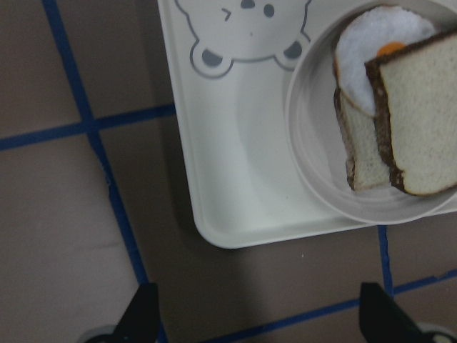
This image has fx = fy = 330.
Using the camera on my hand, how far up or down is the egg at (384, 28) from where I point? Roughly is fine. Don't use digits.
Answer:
up: sixteen centimetres
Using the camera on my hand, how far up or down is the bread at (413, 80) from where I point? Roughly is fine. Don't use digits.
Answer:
up: twelve centimetres
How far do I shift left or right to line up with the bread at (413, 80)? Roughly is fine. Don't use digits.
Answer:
right: thirteen centimetres
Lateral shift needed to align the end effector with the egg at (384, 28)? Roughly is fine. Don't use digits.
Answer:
right: ten centimetres
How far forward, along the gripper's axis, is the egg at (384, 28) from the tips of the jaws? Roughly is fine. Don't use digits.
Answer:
eleven centimetres
